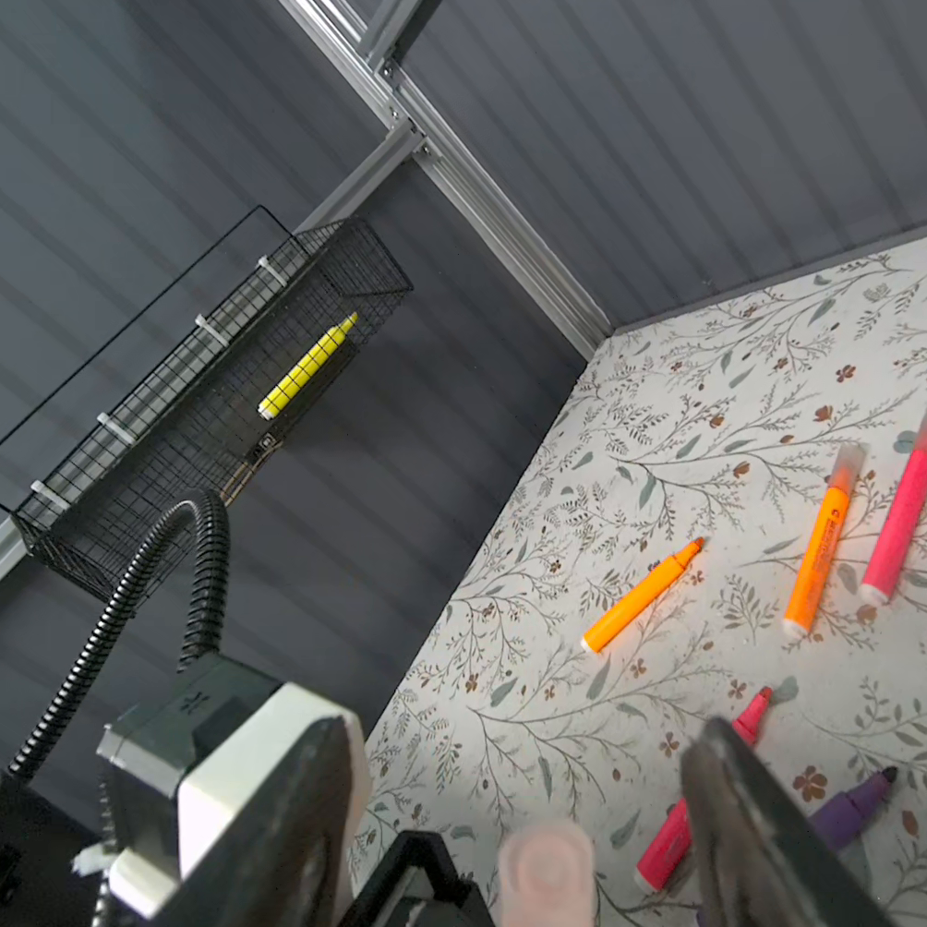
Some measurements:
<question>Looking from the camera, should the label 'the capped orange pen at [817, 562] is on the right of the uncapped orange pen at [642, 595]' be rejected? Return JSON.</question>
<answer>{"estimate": "no"}</answer>
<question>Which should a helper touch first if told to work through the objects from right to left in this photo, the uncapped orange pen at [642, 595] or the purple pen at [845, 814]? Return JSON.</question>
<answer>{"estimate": "the purple pen"}</answer>
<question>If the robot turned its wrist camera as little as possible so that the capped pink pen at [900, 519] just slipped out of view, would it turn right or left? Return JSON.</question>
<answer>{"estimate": "left"}</answer>
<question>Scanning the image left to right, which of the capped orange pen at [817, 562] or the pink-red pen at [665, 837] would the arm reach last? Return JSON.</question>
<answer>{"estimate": "the capped orange pen"}</answer>
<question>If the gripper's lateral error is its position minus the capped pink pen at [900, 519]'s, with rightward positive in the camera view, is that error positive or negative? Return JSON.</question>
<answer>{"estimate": "negative"}</answer>
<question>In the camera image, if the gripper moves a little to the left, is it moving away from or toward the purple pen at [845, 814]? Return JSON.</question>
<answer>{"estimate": "away from"}</answer>
